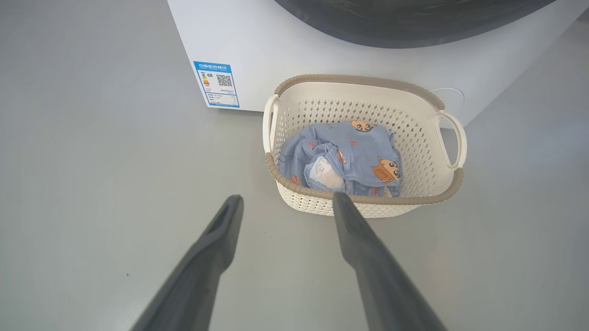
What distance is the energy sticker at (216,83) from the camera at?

About 0.433 m from the camera.

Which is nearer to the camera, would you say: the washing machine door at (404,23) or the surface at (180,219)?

I'd say the washing machine door at (404,23).

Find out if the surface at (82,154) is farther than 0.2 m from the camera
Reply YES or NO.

YES

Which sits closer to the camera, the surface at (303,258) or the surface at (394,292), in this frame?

The surface at (394,292).

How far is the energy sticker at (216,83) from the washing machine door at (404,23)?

They're about 0.324 m apart.

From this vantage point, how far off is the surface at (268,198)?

It's about 0.425 m away.

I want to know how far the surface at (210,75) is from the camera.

About 0.417 m from the camera.

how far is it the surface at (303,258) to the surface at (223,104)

I'd say 0.343 m.

